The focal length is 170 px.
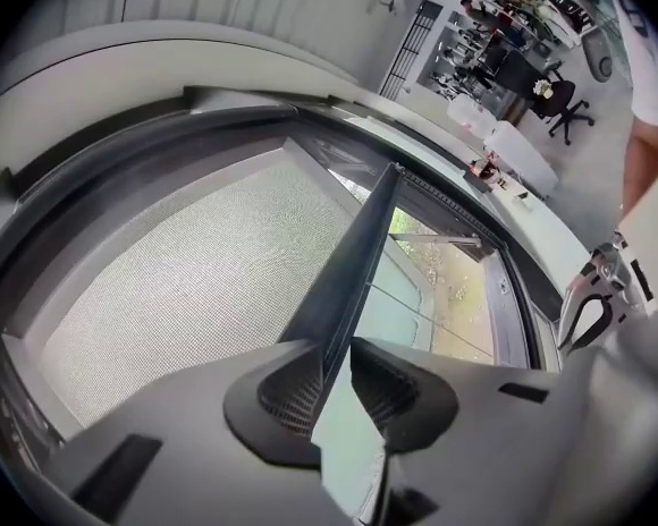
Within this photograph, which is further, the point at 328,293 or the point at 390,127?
the point at 390,127

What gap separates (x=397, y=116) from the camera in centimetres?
197.7

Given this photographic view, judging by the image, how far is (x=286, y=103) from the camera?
16.17 inches

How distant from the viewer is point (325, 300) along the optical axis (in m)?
0.115

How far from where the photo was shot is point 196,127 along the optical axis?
209 millimetres

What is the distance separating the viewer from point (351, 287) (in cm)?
12.5

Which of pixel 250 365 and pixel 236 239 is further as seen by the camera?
pixel 236 239

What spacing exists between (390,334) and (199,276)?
0.479m

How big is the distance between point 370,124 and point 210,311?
6.317ft

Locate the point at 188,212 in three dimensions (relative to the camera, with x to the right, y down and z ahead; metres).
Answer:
(-0.271, -0.095, 0.271)

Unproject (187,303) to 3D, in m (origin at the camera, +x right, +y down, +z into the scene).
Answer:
(-0.224, 0.065, 0.226)

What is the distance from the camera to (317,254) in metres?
0.414

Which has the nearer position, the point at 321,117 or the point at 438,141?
the point at 321,117

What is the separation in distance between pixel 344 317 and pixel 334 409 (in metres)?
0.291

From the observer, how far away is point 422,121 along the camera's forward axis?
1.866 metres

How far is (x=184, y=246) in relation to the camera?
249 millimetres

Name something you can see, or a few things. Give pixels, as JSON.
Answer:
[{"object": "bar", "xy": [355, 253]}]

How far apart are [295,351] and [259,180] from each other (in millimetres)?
436
